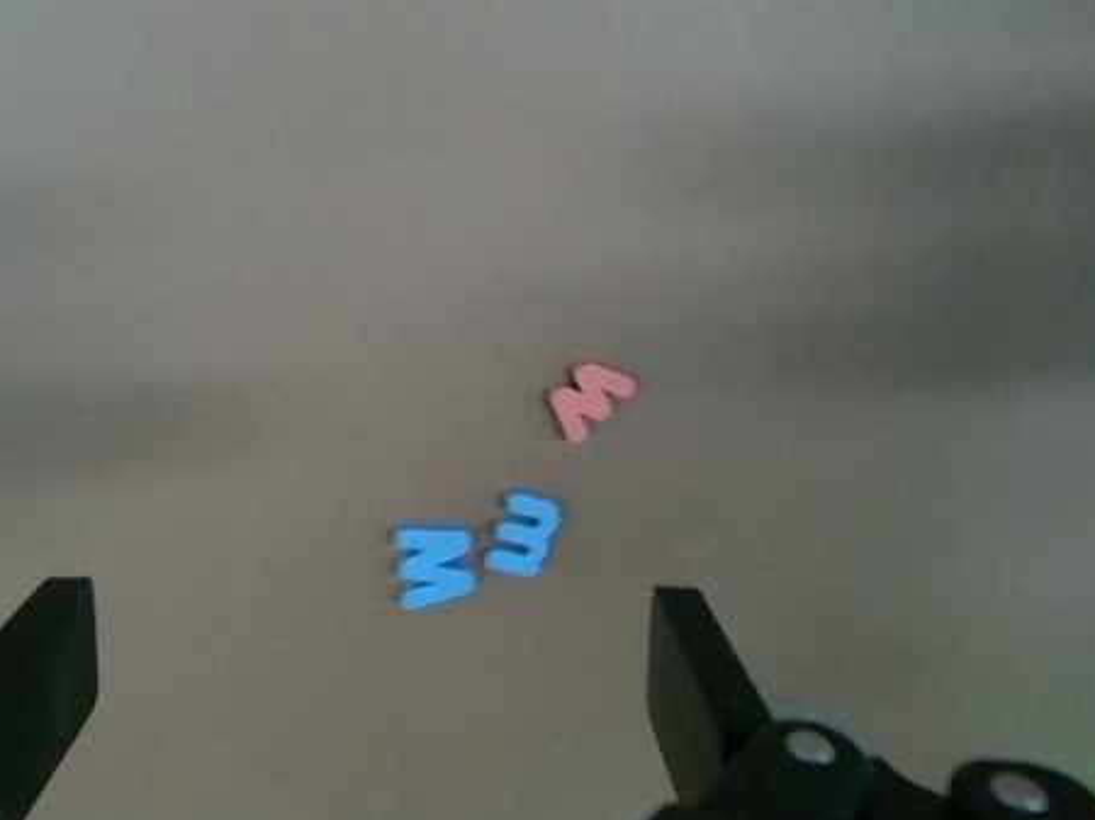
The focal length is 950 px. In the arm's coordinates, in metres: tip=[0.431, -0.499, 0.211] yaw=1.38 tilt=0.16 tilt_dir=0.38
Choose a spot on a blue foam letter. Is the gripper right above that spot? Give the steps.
Blue foam letter: pixel (531, 519)
Going straight down, the gripper lands at: (358, 307)
Gap right in the picture ≈ 0.072 m
Gap up in the picture ≈ -0.099 m
Picture right, in the arm's axes = (cos(yaw), sin(yaw)) = (cos(1.38), sin(1.38)) = (0.190, 0.982)
Picture up, in the arm's axes = (-sin(yaw), cos(yaw)) = (-0.982, 0.190)
Move = gap right × picture right + gap up × picture up = 0.072 × (0.190, 0.982) + (-0.099) × (-0.982, 0.190) = (0.111, 0.052) m
Target = tip + move = (0.431, -0.499) + (0.111, 0.052) = (0.542, -0.447) m
Distance to move = √(0.111² + 0.052²) = 0.123 m
Lined up (within 0.02 m)? 0.123 ≥ 0.02, so no
